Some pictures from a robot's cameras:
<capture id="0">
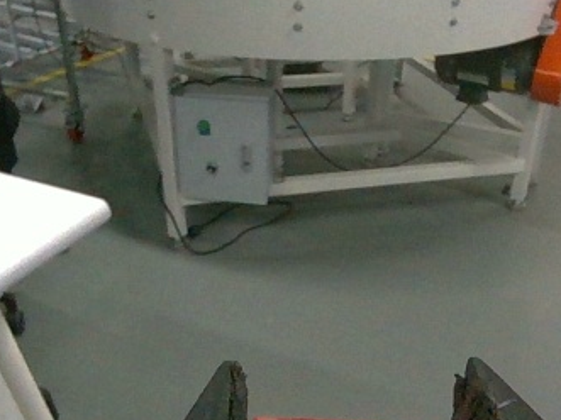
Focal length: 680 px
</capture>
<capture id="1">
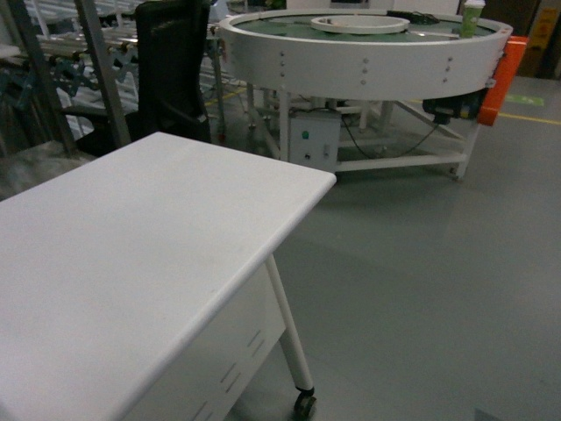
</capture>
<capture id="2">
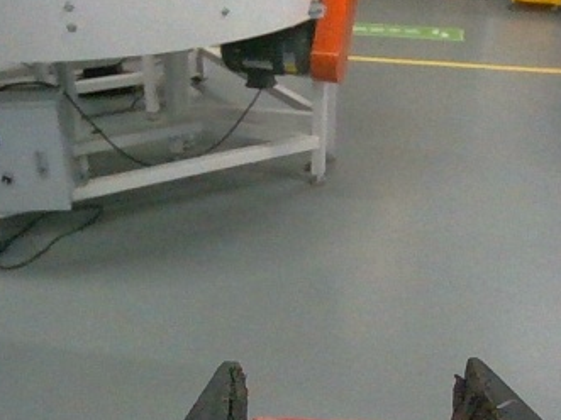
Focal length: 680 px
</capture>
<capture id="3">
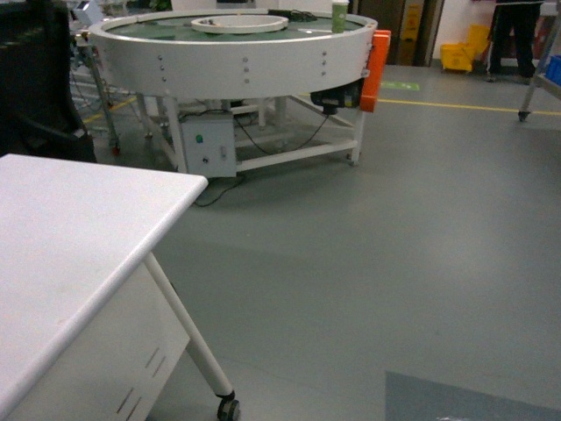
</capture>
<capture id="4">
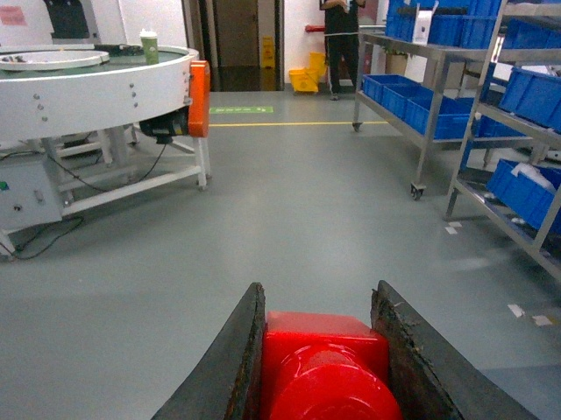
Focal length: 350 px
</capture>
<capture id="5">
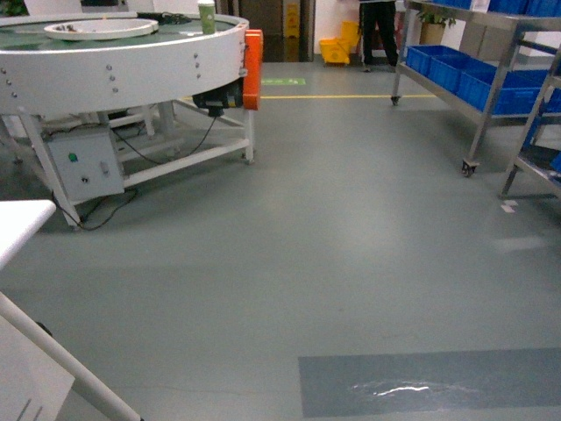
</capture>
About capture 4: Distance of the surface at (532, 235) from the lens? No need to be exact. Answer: 1.6 m.
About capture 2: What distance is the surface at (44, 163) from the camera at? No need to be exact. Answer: 1.8 m.
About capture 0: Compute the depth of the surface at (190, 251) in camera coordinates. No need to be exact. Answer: 2.1 m.
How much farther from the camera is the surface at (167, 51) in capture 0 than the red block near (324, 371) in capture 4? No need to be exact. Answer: 1.7 m.
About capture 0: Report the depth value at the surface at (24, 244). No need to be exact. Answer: 0.6 m.
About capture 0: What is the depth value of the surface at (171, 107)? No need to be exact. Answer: 1.8 m.
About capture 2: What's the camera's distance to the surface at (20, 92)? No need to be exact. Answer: 1.8 m.
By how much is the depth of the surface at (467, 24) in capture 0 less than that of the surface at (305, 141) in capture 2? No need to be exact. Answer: 0.6 m.
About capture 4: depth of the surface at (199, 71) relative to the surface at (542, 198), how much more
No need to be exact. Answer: 0.5 m.
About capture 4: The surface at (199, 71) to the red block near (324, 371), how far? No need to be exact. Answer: 2.2 m.
